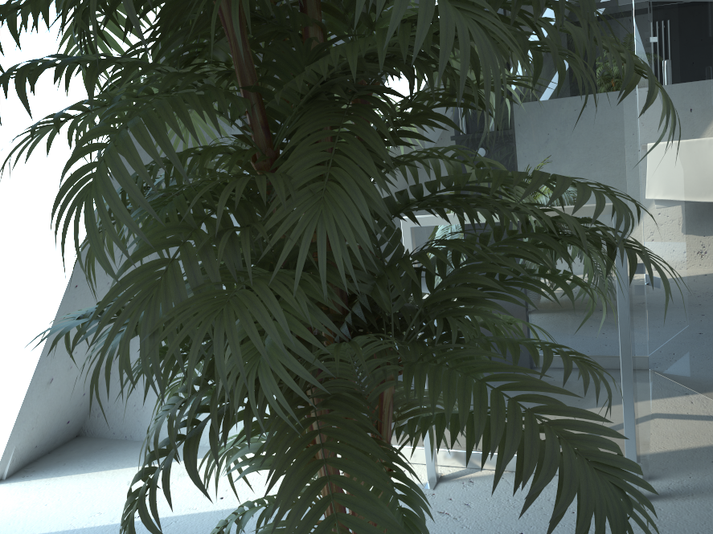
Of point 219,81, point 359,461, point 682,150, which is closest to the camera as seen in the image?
point 359,461

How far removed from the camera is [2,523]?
2356 millimetres

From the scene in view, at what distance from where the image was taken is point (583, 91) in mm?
1984

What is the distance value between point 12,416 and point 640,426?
2.22m

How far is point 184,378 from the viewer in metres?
1.01

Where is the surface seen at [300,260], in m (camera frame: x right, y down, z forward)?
(-0.06, -0.01, 0.74)

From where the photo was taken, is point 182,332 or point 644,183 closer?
point 182,332

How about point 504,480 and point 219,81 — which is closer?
point 219,81

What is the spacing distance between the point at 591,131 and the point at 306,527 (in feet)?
5.00

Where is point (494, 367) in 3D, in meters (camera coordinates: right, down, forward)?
(0.17, 0.12, 0.87)

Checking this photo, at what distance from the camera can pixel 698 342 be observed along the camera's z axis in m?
2.70

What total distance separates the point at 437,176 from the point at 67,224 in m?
0.62

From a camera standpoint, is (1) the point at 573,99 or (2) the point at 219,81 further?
(1) the point at 573,99

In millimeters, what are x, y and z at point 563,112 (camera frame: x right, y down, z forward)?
(588, -437, 2016)

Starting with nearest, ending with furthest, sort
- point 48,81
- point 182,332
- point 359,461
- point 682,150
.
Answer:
point 182,332 → point 359,461 → point 48,81 → point 682,150

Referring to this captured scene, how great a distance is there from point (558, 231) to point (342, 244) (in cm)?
39

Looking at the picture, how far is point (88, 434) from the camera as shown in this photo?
3025 mm

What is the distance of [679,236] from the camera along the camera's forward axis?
2713mm

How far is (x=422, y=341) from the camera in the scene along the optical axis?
1.03 meters

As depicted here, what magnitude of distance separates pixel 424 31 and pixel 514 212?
1.67 ft

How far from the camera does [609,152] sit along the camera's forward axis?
1.99m

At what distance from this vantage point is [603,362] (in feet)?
6.95

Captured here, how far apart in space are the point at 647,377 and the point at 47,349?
233 centimetres
